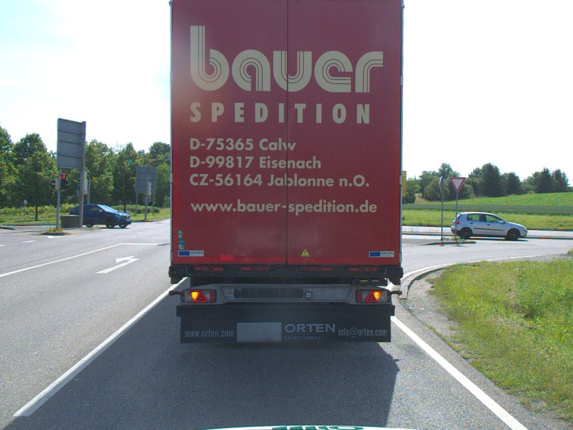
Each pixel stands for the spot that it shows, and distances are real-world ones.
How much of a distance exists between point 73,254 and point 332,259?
13.9m

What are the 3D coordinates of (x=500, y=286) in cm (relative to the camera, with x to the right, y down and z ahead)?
(512, 163, 1384)

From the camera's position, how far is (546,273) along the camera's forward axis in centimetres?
1387

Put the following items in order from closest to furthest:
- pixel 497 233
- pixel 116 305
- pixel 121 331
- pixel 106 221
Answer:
pixel 121 331, pixel 116 305, pixel 497 233, pixel 106 221

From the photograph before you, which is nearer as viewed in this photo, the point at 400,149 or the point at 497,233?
the point at 400,149

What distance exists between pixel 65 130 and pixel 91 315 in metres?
29.3

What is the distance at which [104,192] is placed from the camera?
243 feet

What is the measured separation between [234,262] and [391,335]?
187 centimetres

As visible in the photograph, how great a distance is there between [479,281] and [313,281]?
274 inches

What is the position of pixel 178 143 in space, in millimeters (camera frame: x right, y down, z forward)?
(-1162, -735, 6214)

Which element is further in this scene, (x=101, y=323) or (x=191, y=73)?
(x=101, y=323)

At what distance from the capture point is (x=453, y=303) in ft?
32.6

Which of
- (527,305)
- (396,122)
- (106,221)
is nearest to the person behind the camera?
(396,122)

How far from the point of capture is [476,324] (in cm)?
814

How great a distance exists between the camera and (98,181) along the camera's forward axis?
74490 mm

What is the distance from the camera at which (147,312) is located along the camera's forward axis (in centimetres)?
859

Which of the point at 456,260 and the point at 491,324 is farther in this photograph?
the point at 456,260

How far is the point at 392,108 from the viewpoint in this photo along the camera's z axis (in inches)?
250

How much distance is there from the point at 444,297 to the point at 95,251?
13.0 meters

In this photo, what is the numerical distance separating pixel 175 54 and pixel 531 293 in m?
9.32

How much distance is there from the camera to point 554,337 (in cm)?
769

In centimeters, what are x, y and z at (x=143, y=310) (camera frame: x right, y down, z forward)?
(-215, 137, 873)

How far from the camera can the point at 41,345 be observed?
645cm
